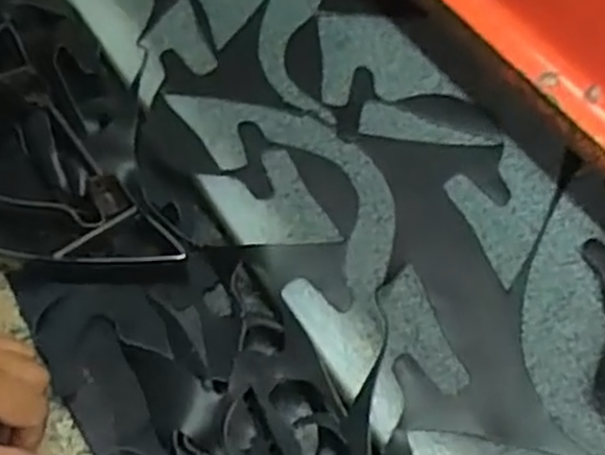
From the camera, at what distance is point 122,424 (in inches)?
18.89

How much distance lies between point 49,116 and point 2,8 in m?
0.131

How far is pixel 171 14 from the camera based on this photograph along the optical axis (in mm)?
590

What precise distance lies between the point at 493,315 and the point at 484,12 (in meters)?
0.205

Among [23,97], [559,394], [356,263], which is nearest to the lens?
[559,394]

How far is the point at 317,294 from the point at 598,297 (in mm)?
174

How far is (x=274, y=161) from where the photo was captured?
53.6 centimetres

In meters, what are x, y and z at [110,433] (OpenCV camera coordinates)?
(-0.117, 0.125, 0.474)

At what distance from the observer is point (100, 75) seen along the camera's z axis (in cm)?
58.1

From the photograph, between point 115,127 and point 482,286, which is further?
point 115,127

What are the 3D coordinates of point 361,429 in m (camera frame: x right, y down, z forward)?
(0.034, 0.117, 0.450)

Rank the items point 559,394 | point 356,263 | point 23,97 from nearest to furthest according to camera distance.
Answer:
1. point 559,394
2. point 356,263
3. point 23,97

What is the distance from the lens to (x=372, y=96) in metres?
0.558

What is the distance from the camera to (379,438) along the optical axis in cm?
44.4

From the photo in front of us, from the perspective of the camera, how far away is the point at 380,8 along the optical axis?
23.51 inches

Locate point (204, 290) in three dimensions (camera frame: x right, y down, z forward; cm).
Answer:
(-6.6, 4.3, 52.4)

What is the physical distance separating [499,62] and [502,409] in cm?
21.7

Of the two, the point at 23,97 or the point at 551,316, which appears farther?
the point at 23,97

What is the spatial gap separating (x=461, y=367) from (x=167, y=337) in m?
0.188

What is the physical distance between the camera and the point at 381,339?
46.8cm

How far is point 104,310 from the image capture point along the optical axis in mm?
503

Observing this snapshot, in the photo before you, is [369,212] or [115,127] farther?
[115,127]

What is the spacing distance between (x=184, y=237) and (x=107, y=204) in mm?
61
